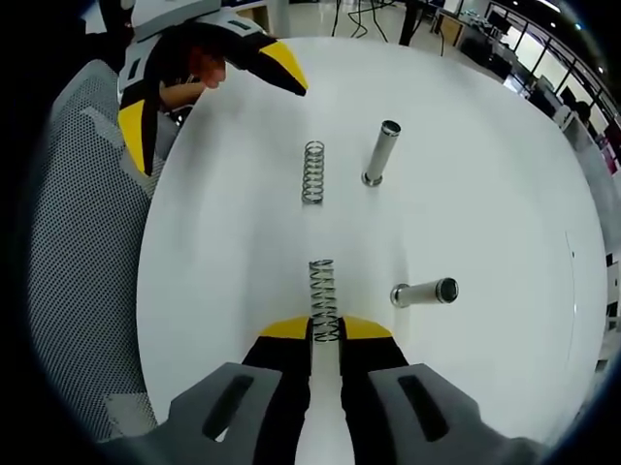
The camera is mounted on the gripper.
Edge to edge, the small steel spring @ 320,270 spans 1.6 cm.
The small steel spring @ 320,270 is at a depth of 13.5 cm.
